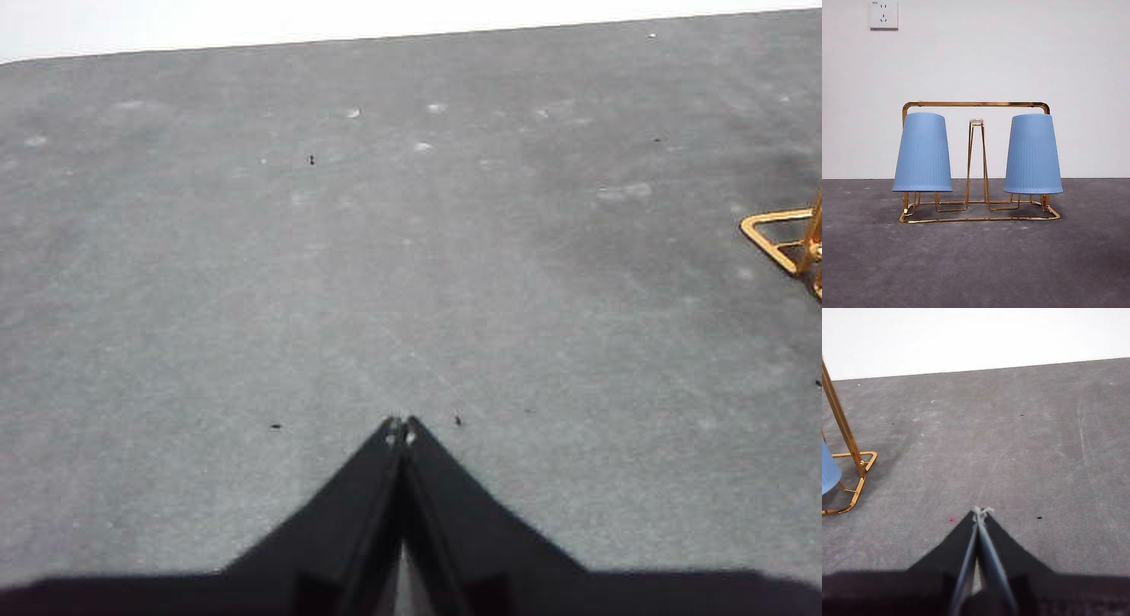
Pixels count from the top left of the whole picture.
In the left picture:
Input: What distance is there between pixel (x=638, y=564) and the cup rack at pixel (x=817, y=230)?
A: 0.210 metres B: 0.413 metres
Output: A
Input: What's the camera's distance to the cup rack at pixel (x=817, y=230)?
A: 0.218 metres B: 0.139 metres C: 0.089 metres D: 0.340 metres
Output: D
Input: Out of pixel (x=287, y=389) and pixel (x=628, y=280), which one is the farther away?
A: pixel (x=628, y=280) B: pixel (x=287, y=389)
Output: A
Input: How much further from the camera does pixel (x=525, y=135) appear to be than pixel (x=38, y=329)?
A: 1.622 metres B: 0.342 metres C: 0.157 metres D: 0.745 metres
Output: C
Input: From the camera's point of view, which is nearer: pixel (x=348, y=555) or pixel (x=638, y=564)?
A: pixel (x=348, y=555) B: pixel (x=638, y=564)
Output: A
